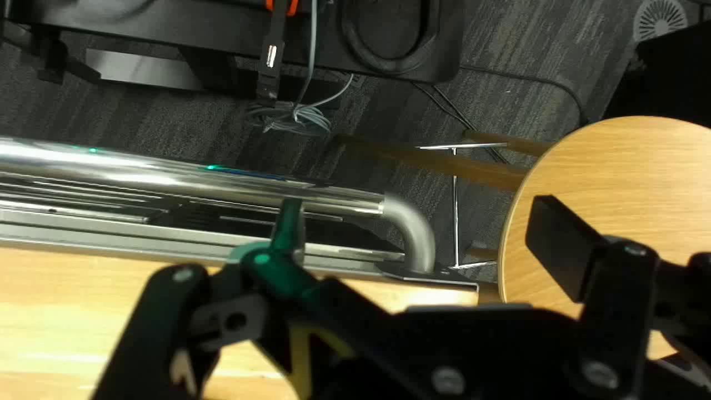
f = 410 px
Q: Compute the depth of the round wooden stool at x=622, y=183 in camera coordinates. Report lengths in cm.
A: 54.2 cm
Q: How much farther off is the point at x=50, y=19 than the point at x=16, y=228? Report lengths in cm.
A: 14.2 cm
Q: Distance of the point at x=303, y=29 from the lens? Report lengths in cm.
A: 44.9 cm
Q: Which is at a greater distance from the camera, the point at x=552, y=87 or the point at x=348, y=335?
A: the point at x=552, y=87
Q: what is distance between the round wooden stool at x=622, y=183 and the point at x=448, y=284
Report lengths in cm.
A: 36.4 cm
